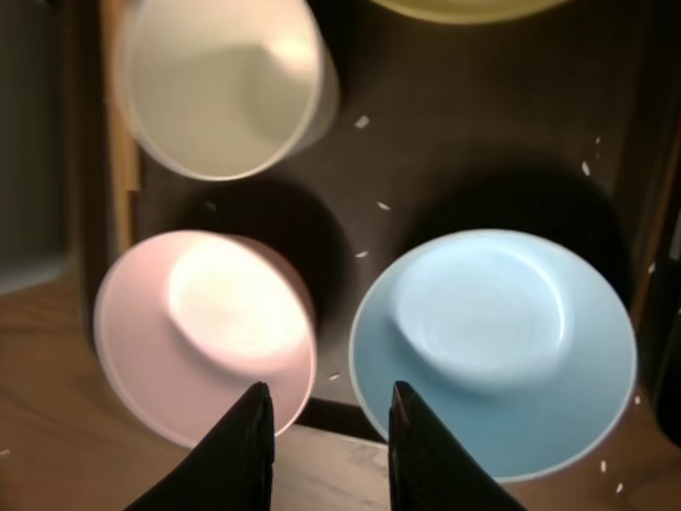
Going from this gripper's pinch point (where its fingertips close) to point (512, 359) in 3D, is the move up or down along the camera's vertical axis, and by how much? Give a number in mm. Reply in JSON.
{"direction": "down", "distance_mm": 21}

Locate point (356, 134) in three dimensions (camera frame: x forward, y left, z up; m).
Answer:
(0.238, -0.008, 0.063)

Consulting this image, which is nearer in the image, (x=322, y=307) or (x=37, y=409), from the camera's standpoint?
(x=322, y=307)

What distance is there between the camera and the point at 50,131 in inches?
10.30

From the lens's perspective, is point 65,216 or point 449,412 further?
point 65,216

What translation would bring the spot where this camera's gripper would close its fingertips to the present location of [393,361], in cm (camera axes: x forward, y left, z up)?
(14.9, -3.1, -2.1)

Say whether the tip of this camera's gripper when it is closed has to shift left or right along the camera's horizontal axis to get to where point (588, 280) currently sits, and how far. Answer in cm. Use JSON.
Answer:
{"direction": "right", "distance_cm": 10.8}

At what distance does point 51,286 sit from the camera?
0.301 m

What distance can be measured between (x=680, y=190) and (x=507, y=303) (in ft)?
0.304

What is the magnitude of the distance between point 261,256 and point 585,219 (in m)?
0.158

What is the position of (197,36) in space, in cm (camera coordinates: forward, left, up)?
(19.0, 6.0, 9.2)

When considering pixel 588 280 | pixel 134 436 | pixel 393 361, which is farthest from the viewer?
pixel 134 436

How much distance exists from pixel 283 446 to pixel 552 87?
0.841 feet

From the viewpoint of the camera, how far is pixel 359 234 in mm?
250

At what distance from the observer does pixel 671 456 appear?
0.248 metres

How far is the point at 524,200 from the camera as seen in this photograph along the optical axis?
0.755 feet

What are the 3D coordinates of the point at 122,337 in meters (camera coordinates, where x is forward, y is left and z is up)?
(0.251, 0.121, -0.045)

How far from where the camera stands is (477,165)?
0.231 meters

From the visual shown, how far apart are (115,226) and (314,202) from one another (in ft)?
0.410

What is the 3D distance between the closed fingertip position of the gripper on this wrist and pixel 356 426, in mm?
190

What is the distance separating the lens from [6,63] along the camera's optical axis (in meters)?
0.230

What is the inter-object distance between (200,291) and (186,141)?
11.5 cm

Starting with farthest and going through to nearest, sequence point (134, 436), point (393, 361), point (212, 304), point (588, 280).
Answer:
point (134, 436), point (212, 304), point (393, 361), point (588, 280)

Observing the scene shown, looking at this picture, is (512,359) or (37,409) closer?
(512,359)

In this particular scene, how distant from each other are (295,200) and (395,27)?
0.327 feet

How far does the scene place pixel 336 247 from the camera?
0.254 m

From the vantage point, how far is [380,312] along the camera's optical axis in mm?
234
